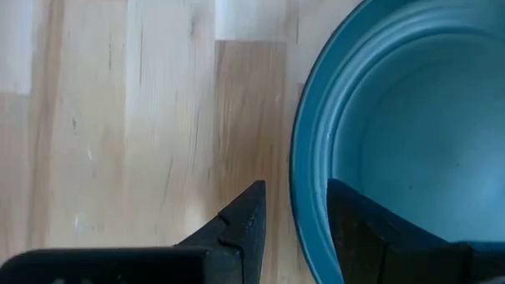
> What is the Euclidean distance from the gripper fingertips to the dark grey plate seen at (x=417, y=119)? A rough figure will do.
Around 8 cm, I'd say.
